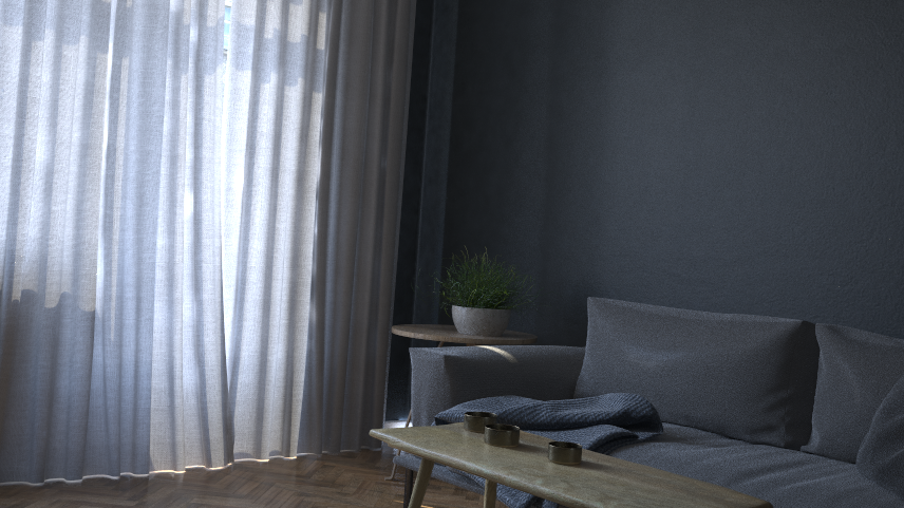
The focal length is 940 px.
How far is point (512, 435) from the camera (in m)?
1.87
